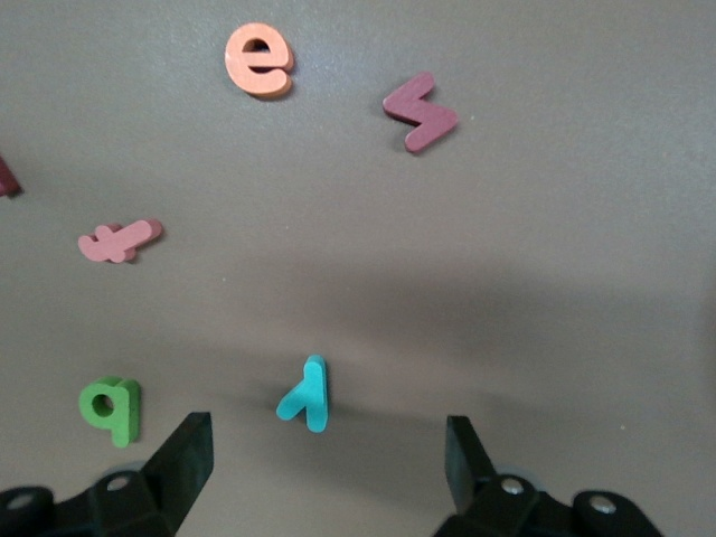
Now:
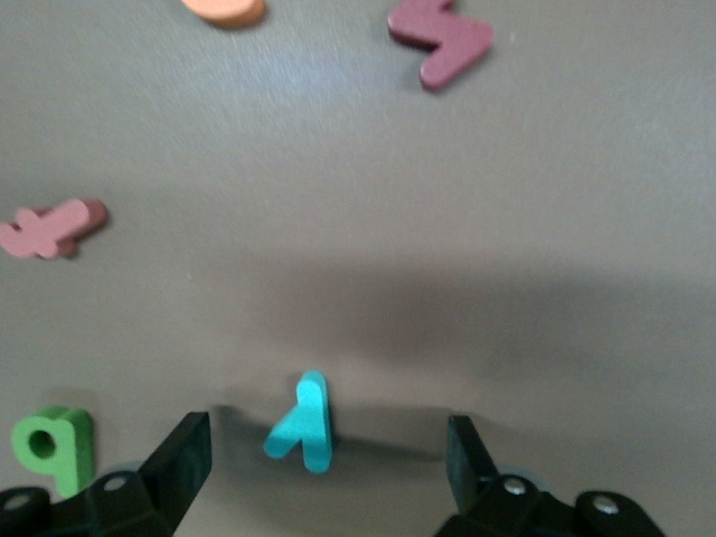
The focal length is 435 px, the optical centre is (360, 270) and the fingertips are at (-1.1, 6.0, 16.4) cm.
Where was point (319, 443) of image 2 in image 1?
[319, 410]
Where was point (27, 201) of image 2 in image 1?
[100, 218]
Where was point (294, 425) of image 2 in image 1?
[300, 396]
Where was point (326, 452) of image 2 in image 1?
[324, 417]
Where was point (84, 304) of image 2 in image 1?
[140, 298]
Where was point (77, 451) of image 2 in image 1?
[130, 412]
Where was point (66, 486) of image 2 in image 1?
[120, 439]
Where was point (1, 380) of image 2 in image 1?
[70, 354]
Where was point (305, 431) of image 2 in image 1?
[309, 400]
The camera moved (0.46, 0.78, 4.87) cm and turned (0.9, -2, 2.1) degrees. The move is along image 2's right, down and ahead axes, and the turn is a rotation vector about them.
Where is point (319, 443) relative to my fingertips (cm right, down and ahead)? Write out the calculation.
Same point in image 1: (319, 410)
Lens distortion: small
Corrected for the turn = (319, 410) rotated by (-0.9, 2, -2.1) degrees = (339, 418)
Parallax in y = 418 - 443 = -25 px
Pixels from centre = 418 - 270 = 148 px
Depth = (focal length · move down - pixels from centre · move ahead) / parallax = (435 · 0.78 - 148 · 4.87) / (-25) = (339.3 - 720.76) / (-25) = -381.46 / (-25) = 15.3 cm
Right of the camera = (x - centre x) · depth / focal length = (319 - 360) · 15.3 / 435 = -1.4 cm
Down from the camera = (y - centre y) · depth / focal length = (443 - 270) · 15.3 / 435 = 6.1 cm
Offset = (right, down, depth) - fingertips = (-1.4, 6.1, 15.3) - (-1.1, 6.0, 16.4) = (-0.3, 0.1, -1.1) cm
Between the fingers? yes
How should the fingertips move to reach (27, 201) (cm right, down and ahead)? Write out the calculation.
Same point in image 1: (100, 218)
Lens distortion: small
Corrected for the turn = (100, 218) rotated by (-0.9, 2, -2.1) degrees = (119, 235)
Parallax in x = 119 - 27 = 92 px
Pixels from centre = 119 - 360 = -241 px
Depth = (focal length · move right - pixels from centre · move ahead) / parallax = (435 · 0.46 - (-241) · 4.87) / 92 = (200.1 - (-1173.67)) / 92 = 1373.77 / 92 = 14.9 cm
Right of the camera ≈ -11.6 cm
Down from the camera ≈ -2.4 cm
Offset = (right, down, depth) - fingertips = (-11.6, -2.4, 14.9) - (-1.1, 6.0, 16.4) = (-10.5, -8.4, -1.5) cm
Between the fingers? no
